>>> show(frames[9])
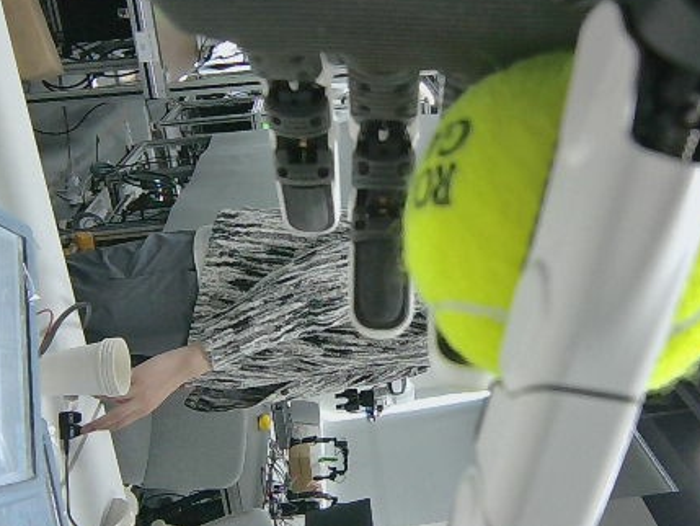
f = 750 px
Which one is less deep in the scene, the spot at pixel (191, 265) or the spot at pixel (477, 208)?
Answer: the spot at pixel (477, 208)
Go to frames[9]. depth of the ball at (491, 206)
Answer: 8.6 cm
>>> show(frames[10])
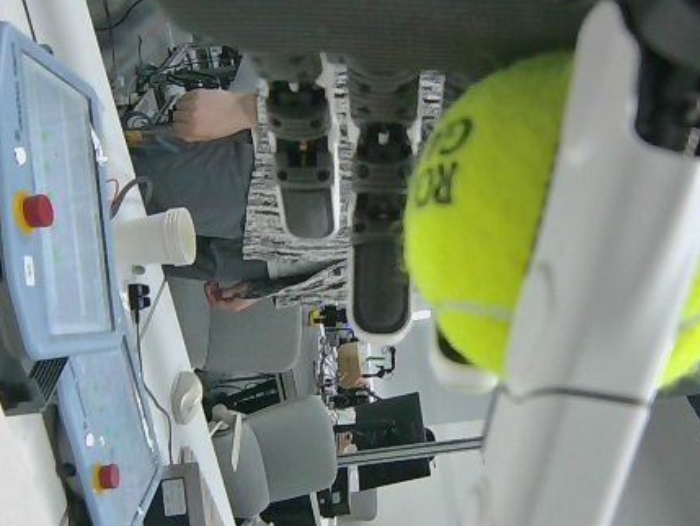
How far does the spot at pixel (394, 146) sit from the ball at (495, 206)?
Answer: 9.8 cm
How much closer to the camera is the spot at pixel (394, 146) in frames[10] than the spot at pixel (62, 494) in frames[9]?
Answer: 94.1 cm
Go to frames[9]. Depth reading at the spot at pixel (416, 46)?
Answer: 9.0 cm
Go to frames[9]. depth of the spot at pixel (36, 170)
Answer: 119.0 cm
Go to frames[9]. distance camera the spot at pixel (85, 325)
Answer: 146.6 cm
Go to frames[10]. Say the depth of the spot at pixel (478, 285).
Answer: 9.4 cm
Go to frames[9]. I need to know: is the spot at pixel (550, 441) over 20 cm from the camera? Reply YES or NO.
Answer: NO
